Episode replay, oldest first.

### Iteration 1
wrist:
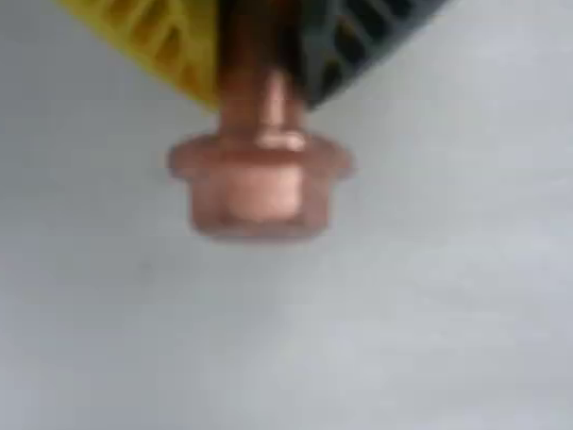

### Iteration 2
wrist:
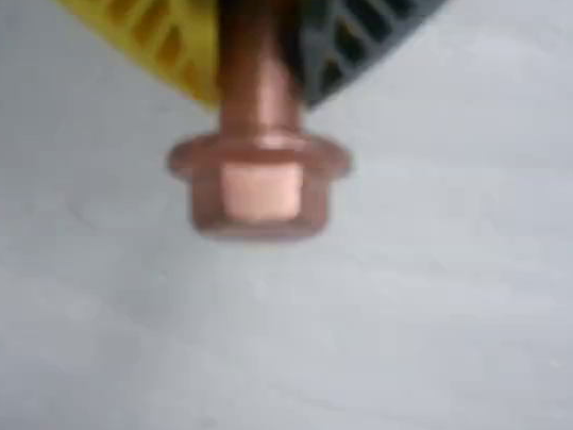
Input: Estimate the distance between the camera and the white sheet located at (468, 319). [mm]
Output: 200 millimetres
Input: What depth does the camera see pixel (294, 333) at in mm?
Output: 210 millimetres
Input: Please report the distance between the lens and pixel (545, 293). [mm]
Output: 199 millimetres
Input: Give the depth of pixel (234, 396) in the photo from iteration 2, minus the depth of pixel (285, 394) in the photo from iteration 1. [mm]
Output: 46 millimetres
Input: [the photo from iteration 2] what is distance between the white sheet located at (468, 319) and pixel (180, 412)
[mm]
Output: 126 millimetres
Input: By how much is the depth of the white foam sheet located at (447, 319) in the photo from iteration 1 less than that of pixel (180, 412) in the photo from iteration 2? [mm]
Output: 50 millimetres
